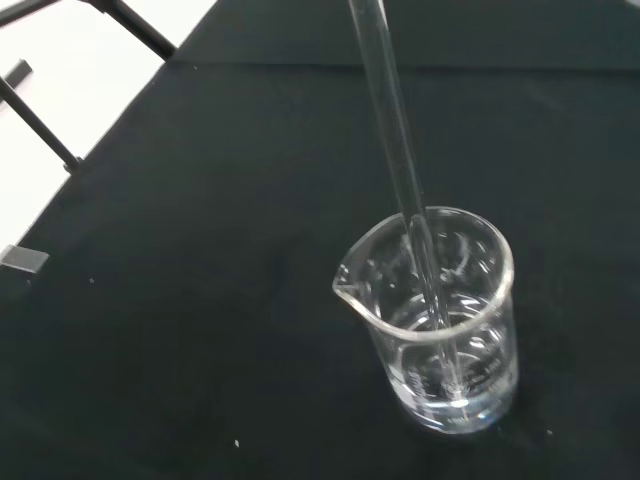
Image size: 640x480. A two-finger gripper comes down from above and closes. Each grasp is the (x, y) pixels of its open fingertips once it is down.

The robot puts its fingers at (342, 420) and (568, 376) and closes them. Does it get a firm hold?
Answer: No

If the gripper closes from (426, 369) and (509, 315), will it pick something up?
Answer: No

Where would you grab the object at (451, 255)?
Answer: [[331, 329], [532, 283]]

